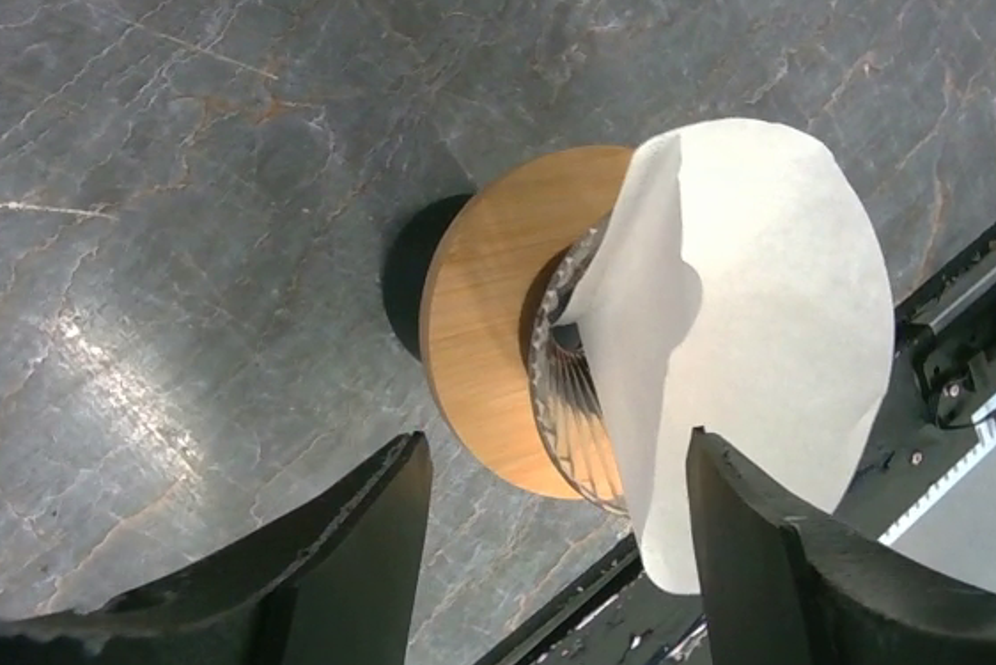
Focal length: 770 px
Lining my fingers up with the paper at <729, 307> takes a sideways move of 4 cm to the right.
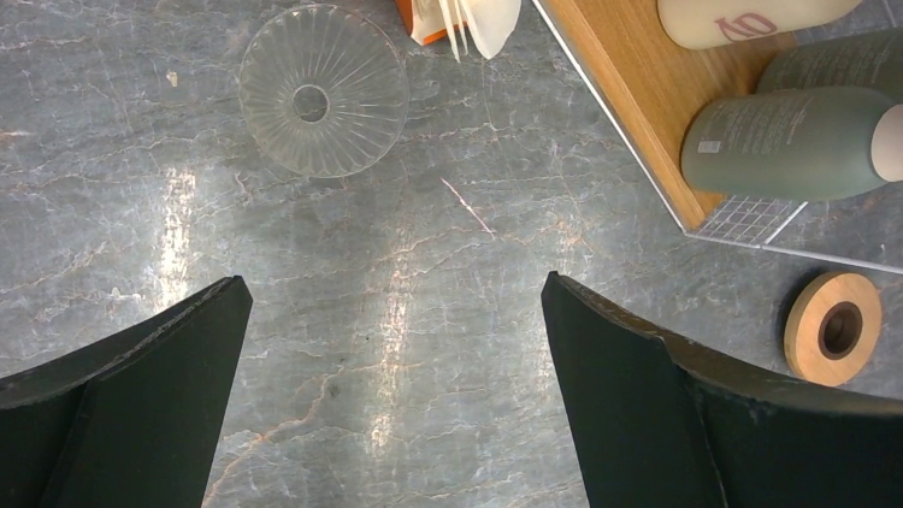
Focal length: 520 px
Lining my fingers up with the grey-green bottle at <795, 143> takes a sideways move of 27 cm to the right.
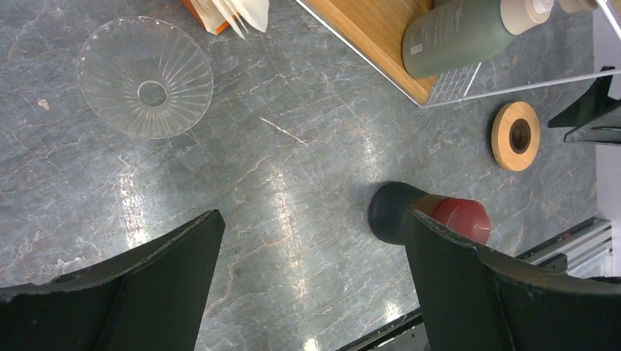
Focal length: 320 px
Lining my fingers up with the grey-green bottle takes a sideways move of 17 cm to the right.
